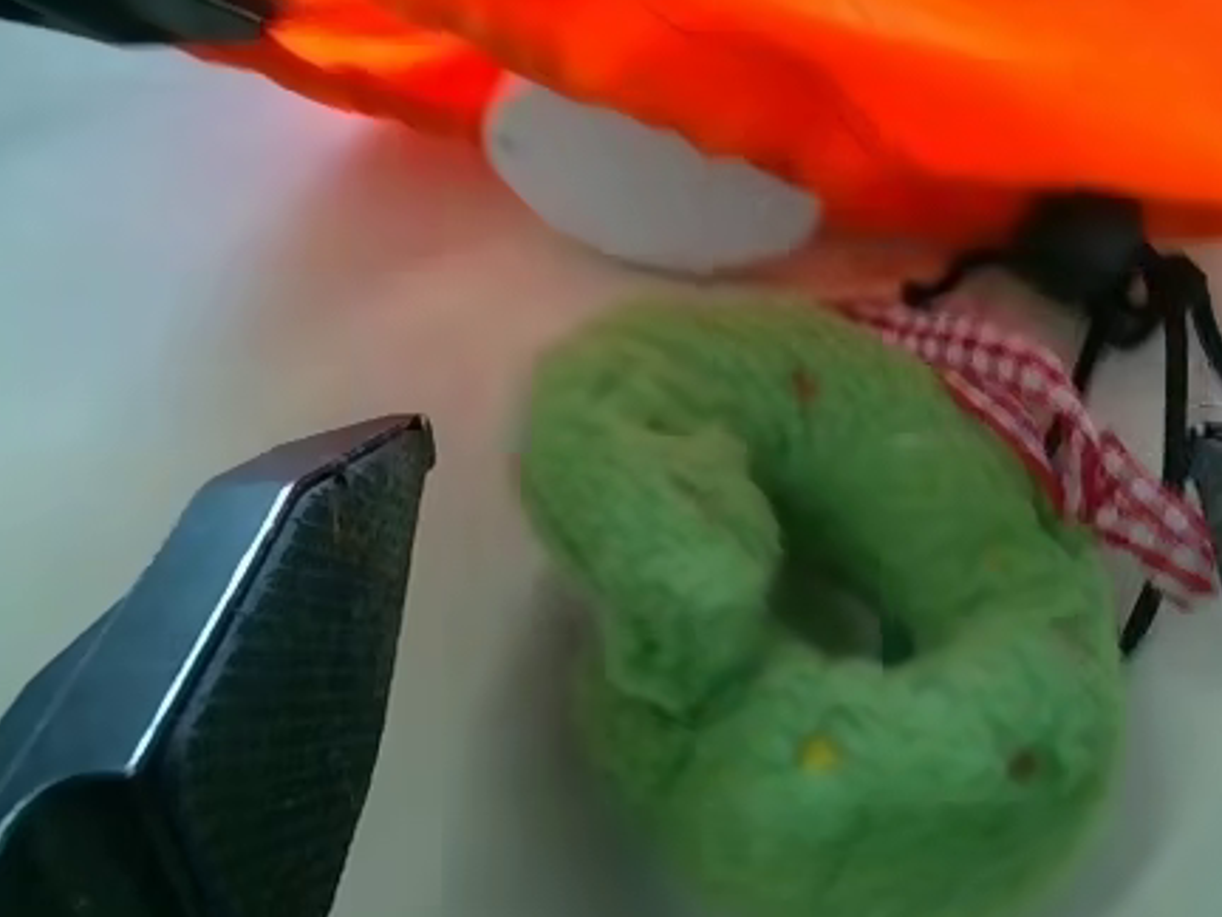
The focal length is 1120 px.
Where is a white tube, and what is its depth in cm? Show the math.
Location: (649, 188)
Opposite edges: (484, 136), (791, 251)
Apparent size = √((791 − 484)² + (251 − 136)²) = 328 px
Actual size ≈ 4.0 cm
Distance from the camera = focal length × actual size / apparent size = 1120 × 4.0 / 328 = 13.7 cm
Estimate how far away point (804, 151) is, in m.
0.124
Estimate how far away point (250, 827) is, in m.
0.064
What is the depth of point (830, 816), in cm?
9.2
